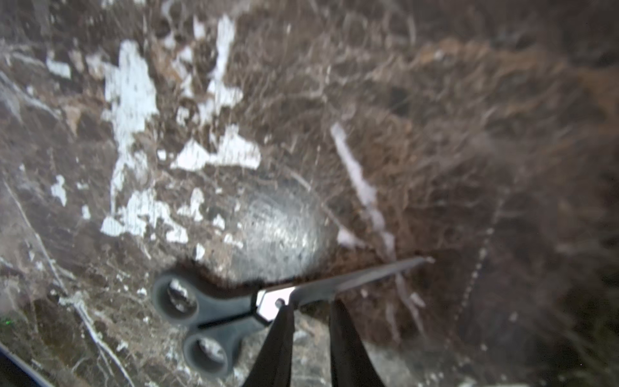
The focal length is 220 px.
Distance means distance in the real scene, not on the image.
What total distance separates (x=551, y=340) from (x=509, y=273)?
2.7 centimetres

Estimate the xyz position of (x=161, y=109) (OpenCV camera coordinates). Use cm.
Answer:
(-6.9, -3.7, 10.3)

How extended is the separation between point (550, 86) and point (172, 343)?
21.0cm

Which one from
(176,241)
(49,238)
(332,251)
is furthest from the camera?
(49,238)

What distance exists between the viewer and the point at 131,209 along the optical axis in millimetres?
123

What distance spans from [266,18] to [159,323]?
16.9cm

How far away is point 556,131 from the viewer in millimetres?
64

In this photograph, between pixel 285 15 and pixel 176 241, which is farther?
pixel 176 241

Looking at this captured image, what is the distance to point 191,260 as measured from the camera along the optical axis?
11.8 centimetres

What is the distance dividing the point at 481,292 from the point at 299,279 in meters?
0.07

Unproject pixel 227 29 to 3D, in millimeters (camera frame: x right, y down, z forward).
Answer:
(-31, -60, 86)

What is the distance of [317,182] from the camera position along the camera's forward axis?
8.8 centimetres

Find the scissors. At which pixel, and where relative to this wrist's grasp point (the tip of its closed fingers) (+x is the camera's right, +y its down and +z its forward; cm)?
(231, 309), offset (-3.9, 0.5, 1.6)

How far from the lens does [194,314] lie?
120 millimetres

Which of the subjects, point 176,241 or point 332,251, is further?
point 176,241

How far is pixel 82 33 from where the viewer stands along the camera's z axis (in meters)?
0.11

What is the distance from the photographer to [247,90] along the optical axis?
3.48 inches

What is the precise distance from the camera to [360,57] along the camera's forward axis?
0.07m
